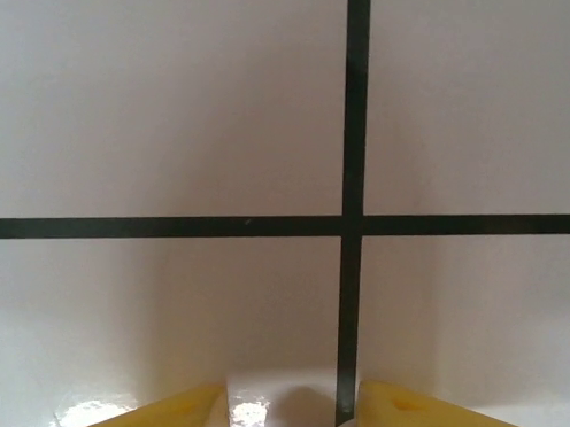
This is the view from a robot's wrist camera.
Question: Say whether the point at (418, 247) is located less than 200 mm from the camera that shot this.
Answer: yes

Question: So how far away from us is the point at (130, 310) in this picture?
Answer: 87 mm, roughly.

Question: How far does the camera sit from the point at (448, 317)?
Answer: 89 mm, roughly.

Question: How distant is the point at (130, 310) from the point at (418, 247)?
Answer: Roughly 57 mm in a straight line.

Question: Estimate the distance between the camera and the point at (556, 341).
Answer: I'd say 90 mm.

